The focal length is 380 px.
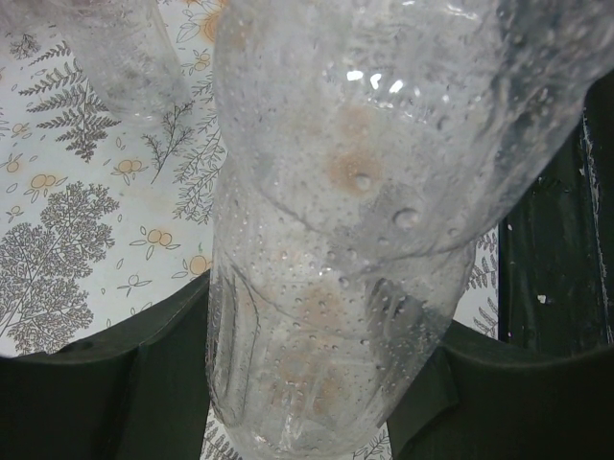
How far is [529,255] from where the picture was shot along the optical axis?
260 millimetres

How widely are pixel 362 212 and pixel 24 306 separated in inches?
9.62

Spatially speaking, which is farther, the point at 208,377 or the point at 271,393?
the point at 208,377

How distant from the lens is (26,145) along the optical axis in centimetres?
27.3

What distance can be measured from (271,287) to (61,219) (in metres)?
0.23

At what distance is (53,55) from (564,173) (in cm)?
41.8

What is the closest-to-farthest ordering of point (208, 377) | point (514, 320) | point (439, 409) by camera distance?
point (439, 409), point (208, 377), point (514, 320)

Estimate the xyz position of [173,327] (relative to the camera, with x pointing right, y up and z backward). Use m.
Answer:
(-0.029, -0.022, -0.087)

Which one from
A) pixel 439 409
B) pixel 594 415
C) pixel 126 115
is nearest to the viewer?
pixel 594 415

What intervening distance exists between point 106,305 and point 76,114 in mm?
154

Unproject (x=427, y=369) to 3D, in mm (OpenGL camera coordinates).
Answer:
(28, -29, -81)

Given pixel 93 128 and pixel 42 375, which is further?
pixel 93 128

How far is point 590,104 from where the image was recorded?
30.7 centimetres

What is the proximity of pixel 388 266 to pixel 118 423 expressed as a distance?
0.06 m

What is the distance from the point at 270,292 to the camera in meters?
0.08

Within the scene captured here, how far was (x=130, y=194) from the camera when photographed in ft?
0.86

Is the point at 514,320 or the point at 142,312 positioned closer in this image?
the point at 142,312

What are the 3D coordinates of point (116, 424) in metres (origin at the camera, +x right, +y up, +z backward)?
(-0.032, -0.034, -0.066)

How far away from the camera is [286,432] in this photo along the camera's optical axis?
9.3 centimetres

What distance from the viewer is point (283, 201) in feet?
0.27

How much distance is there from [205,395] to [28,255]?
20.2cm

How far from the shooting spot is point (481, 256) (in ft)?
0.83

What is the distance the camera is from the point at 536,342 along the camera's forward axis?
238 mm
